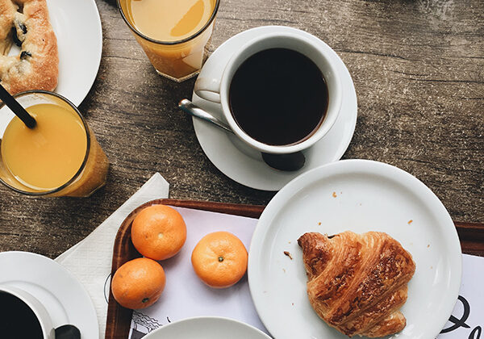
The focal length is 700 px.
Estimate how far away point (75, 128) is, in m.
0.637
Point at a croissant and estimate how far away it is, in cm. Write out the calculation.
Location: (357, 281)
Opposite edges: (303, 234), (405, 324)
Apparent size = √((405 - 303)² + (324 - 234)²) = 136 px
Real size ≈ 12.1 cm
Distance from the camera = focal length × real size / apparent size = 700 × 12.1 / 136 = 62.3 cm
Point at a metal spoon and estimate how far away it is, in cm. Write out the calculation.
Location: (267, 157)
Opposite edges: (180, 102), (301, 167)
Apparent size = √((301 - 180)² + (167 - 102)²) = 137 px
Real size ≈ 12.7 cm
Distance from the camera = focal length × real size / apparent size = 700 × 12.7 / 137 = 64.9 cm
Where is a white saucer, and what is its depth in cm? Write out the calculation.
Location: (250, 158)
Opposite edges: (194, 124), (355, 124)
Apparent size = 355 - 194 = 161 px
Real size ≈ 15.2 cm
Distance from the camera = focal length × real size / apparent size = 700 × 15.2 / 161 = 66.1 cm
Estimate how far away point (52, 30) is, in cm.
68.0
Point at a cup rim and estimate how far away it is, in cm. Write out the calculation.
Location: (289, 147)
Opposite edges: (223, 73), (335, 121)
Apparent size = √((335 - 223)² + (121 - 73)²) = 122 px
Real size ≈ 10.4 cm
Distance from the camera = focal length × real size / apparent size = 700 × 10.4 / 122 = 59.7 cm
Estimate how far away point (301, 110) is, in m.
0.630
